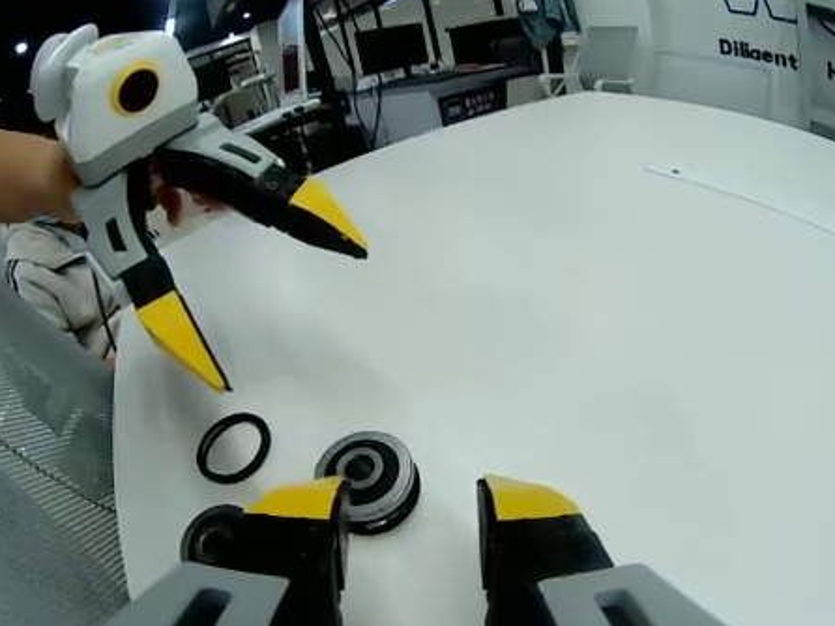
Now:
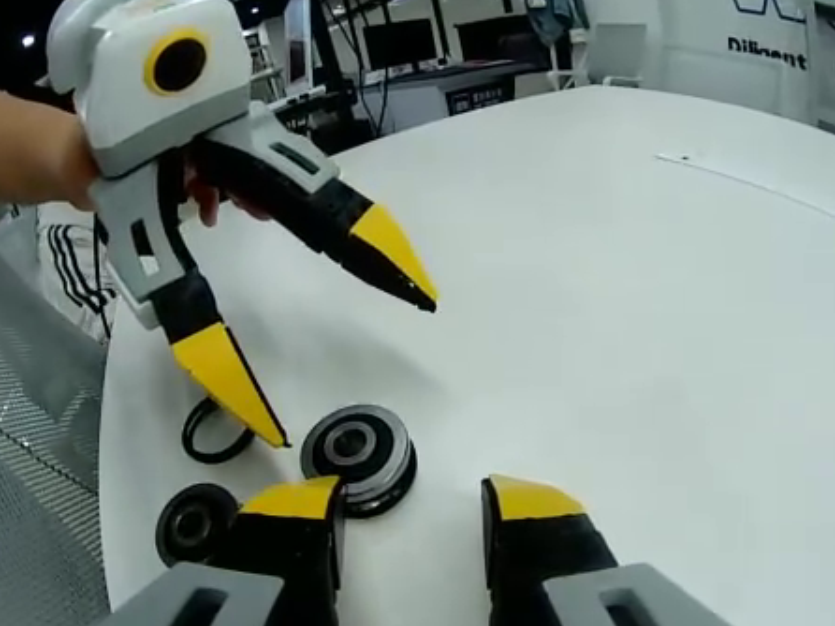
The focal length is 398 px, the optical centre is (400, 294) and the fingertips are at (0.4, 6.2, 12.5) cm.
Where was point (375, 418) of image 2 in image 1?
[381, 444]
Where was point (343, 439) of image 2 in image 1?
[354, 464]
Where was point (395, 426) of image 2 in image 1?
[400, 451]
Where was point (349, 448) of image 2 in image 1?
[359, 473]
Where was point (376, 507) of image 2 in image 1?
[383, 525]
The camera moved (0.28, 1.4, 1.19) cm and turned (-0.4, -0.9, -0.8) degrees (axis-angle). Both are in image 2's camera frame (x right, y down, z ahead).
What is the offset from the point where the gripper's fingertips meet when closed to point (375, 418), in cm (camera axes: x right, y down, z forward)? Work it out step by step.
Match in image 1: (381, 444)
Lens distortion: too large to triangulate
Depth ≈ 14.5 cm
Right of the camera ≈ -1.0 cm
Down from the camera ≈ 4.7 cm
Offset = (right, down, depth) - fingertips = (-1.0, 4.7, 14.5) - (0.4, 6.2, 12.5) = (-1.4, -1.5, 2.0) cm
Between the fingers? no
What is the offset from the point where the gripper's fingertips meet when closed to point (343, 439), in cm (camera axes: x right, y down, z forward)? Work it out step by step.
Match in image 1: (354, 464)
Lens distortion: too large to triangulate
Depth ≈ 14.0 cm
Right of the camera ≈ -2.1 cm
Down from the camera ≈ 5.4 cm
Offset = (right, down, depth) - fingertips = (-2.1, 5.4, 14.0) - (0.4, 6.2, 12.5) = (-2.5, -0.8, 1.5) cm
Between the fingers? maybe
